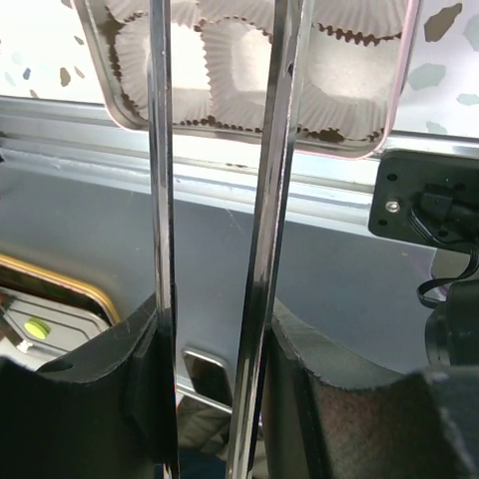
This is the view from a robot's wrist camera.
Question: What is the separation between the fingertips and the tray near column 102, row 29? Answer in a sentence.
Answer: I estimate 20.4 cm.

